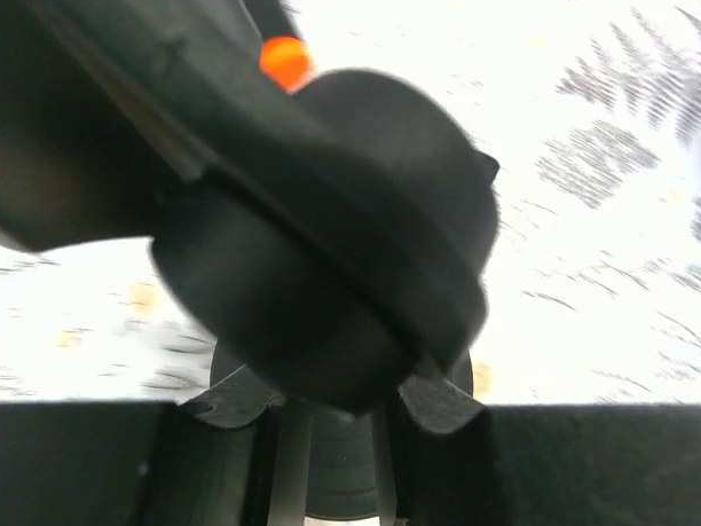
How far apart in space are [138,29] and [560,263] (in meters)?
0.23

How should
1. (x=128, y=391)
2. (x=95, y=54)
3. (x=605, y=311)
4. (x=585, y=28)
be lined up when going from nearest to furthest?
1. (x=95, y=54)
2. (x=128, y=391)
3. (x=605, y=311)
4. (x=585, y=28)

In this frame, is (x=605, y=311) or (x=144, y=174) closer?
(x=144, y=174)

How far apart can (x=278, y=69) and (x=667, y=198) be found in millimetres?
227

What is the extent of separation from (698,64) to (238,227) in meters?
0.33

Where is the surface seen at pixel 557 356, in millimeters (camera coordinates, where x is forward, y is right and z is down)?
(227, 105, 48)

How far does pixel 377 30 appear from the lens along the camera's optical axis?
274 mm

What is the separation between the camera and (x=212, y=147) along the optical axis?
66 millimetres

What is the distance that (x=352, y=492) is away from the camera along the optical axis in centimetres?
18.8

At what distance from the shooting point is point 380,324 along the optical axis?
78 mm

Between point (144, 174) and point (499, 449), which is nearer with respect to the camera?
point (499, 449)

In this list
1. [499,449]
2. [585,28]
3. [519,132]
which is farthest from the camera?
[585,28]

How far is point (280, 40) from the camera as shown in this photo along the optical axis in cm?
23.1

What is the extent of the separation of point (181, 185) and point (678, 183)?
0.29 meters

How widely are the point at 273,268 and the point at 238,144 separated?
0.065ft

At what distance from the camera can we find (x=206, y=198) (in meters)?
0.07

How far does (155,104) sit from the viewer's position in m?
0.06

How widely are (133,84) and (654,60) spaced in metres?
0.32

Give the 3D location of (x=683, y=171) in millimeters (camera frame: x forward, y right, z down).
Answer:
(260, 193, -53)

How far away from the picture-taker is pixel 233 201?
71mm

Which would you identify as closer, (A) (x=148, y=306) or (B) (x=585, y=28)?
(A) (x=148, y=306)

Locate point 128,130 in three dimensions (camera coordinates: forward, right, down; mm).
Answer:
(69, -34, -20)

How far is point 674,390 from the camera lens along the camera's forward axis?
0.23 metres
